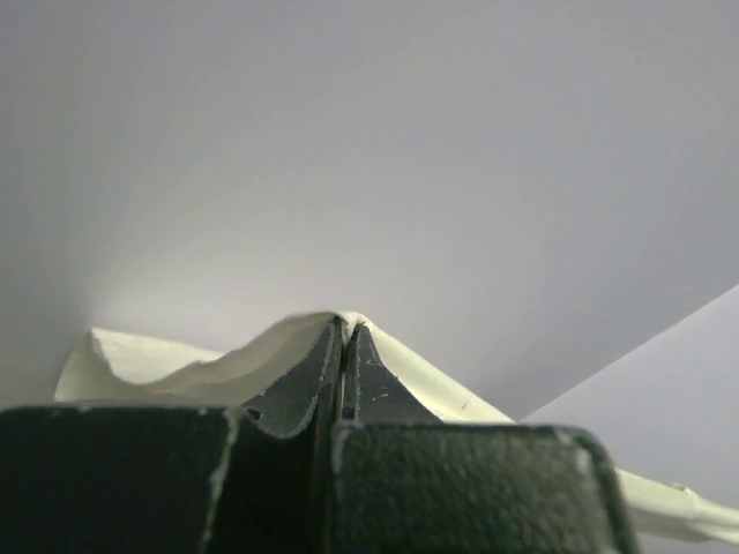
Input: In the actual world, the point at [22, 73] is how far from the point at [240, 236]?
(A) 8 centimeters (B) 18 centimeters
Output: (B) 18 centimeters
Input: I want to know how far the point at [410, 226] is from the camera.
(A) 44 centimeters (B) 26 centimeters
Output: (A) 44 centimeters
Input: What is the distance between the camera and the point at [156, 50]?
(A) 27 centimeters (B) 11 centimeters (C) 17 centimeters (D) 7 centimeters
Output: (A) 27 centimeters
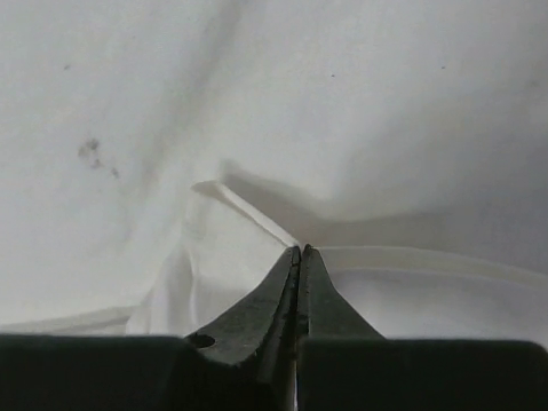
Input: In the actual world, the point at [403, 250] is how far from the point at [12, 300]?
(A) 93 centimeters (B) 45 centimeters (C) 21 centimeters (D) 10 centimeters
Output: (C) 21 centimeters
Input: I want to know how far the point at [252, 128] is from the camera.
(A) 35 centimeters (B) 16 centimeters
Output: (B) 16 centimeters
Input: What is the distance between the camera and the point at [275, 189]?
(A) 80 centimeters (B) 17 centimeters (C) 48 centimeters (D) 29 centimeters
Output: (B) 17 centimeters
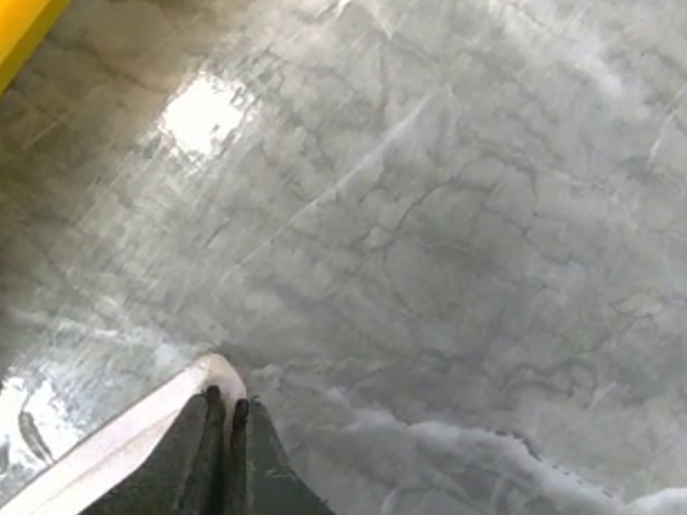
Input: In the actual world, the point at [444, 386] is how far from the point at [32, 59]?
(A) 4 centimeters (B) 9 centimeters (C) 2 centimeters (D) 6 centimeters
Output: (B) 9 centimeters
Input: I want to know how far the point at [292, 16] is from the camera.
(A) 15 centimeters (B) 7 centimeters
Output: (A) 15 centimeters
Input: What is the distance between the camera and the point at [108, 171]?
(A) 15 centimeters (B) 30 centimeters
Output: (A) 15 centimeters
